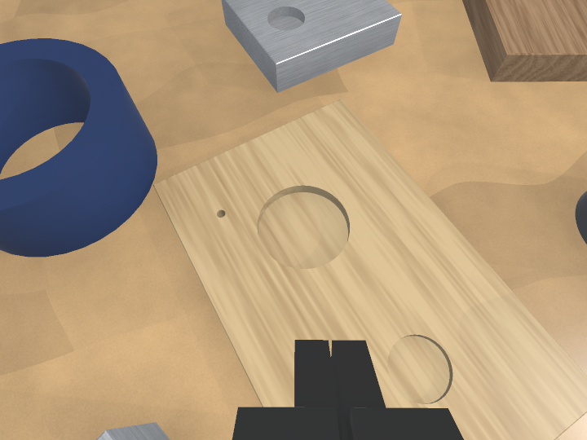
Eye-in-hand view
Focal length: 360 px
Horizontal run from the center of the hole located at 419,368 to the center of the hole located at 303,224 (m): 0.085 m
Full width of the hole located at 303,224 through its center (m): 0.048 m
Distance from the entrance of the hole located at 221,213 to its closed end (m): 0.007 m
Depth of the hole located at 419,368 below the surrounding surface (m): 0.004 m
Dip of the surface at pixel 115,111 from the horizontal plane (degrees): 0°
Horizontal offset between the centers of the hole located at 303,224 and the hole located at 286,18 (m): 0.147 m
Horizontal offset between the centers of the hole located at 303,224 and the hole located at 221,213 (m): 0.044 m
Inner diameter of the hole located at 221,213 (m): 0.005 m
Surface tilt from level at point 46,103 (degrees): 90°
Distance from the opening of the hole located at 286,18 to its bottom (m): 0.007 m
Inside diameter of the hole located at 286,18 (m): 0.025 m
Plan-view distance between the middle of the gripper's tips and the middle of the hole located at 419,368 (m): 0.046 m
